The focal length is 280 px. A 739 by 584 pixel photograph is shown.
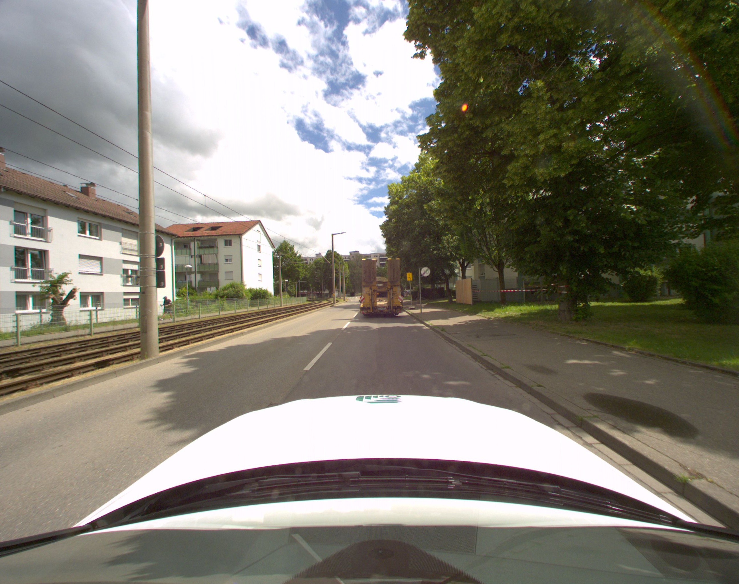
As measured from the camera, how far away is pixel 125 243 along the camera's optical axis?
964 inches

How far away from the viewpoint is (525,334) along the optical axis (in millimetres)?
8174

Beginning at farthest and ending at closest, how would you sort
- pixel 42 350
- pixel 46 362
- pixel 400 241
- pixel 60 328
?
1. pixel 400 241
2. pixel 60 328
3. pixel 42 350
4. pixel 46 362

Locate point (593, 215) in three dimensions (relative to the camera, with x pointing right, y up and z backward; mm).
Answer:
(6346, 2154, -8029)

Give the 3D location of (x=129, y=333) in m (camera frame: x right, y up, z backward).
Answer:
(-11.22, -1.95, -12.64)

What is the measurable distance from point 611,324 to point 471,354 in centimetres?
598

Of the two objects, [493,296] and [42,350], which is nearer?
[42,350]

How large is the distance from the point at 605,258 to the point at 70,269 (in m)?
31.0

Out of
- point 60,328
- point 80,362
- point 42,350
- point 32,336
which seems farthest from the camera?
point 60,328

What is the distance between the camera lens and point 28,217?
58.6 ft

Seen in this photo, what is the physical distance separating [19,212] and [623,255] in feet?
102

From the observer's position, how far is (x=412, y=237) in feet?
79.6

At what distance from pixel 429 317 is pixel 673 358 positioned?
1038cm

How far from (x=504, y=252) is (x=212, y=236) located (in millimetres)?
49114

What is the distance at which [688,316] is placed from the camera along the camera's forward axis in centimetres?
999

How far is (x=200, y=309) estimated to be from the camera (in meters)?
20.0

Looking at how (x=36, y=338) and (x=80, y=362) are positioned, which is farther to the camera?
(x=36, y=338)

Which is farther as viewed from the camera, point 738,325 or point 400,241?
point 400,241

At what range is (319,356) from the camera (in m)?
6.75

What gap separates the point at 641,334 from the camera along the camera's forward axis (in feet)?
23.4

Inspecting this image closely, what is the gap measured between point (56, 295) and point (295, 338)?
17096 mm

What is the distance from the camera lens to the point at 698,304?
28.2 ft

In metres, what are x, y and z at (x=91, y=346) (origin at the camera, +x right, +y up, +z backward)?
(-9.71, -1.89, -9.48)
